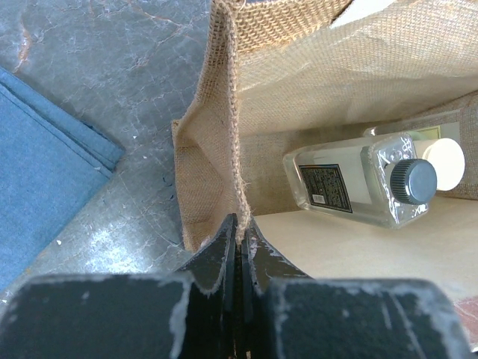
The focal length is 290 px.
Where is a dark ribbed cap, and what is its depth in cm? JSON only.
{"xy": [414, 176], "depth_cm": 21.4}
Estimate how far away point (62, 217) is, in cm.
27.5
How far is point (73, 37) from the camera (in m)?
0.295
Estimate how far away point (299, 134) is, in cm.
35.6
